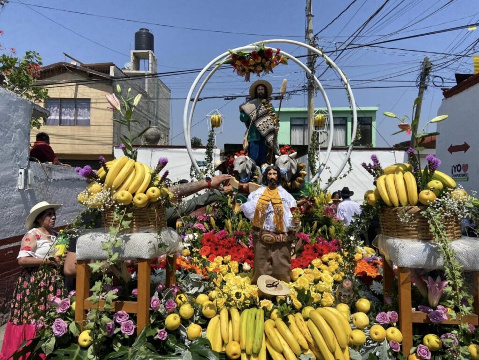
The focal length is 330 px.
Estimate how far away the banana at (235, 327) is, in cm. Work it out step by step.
Endpoints: (234, 307), (237, 341)
True size ≈ 28.8 cm
Size in the image = √((237 − 234)² + (341 − 307)²) = 34 px
Distance from the camera = focal length × true size ÷ size in the image = 330 × 28.8 ÷ 34 = 279.5 cm
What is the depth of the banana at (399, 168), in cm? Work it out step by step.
Endpoints: (383, 169), (412, 167)
True size ≈ 25.3 cm
Size in the image = √((412 − 383)² + (169 − 167)²) = 29 px
Distance from the camera = focal length × true size ÷ size in the image = 330 × 25.3 ÷ 29 = 287.9 cm
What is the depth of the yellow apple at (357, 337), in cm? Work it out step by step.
Endpoints: (358, 329), (358, 346)
True size ≈ 13.1 cm
Size in the image = 346 − 329 = 17 px
Distance from the camera = focal length × true size ÷ size in the image = 330 × 13.1 ÷ 17 = 254.3 cm
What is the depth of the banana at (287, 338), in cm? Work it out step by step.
Endpoints: (276, 318), (300, 354)
True size ≈ 33.9 cm
Size in the image = √((300 − 276)² + (354 − 318)²) = 43 px
Distance from the camera = focal length × true size ÷ size in the image = 330 × 33.9 ÷ 43 = 260.2 cm
